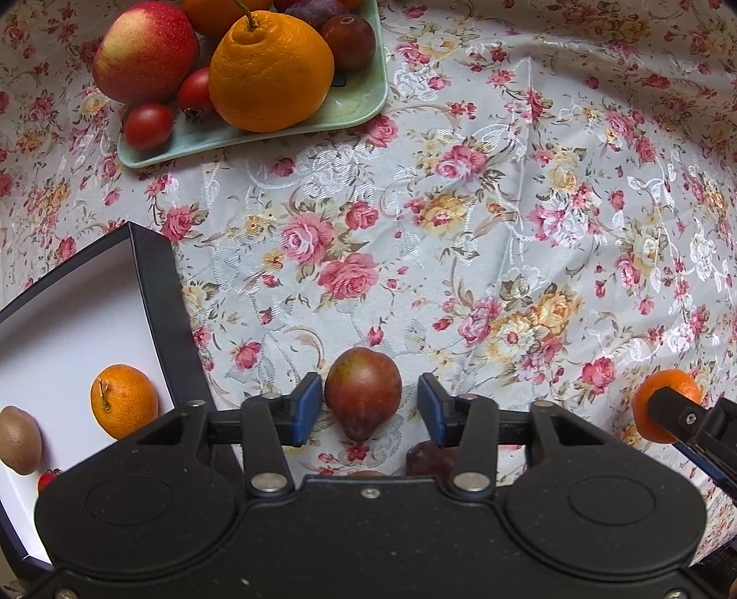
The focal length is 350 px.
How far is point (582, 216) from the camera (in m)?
0.18
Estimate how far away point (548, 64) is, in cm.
18.1
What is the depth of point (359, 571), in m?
0.04
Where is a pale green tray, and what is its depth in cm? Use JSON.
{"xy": [359, 102], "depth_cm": 18.1}
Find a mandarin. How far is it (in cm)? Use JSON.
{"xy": [123, 401], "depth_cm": 13.6}
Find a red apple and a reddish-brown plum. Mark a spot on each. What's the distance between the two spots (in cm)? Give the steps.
Red apple: at (145, 51), depth ≈ 12.6 cm
Reddish-brown plum: at (363, 392), depth ≈ 14.2 cm
Offset across the image ≈ 22.2 cm
Depth offset = 14.2 - 12.6 = 1.6 cm
Total distance = sqrt(offset across the image^2 + depth offset^2) = sqrt(22.2^2 + 1.6^2) = 22.3 cm
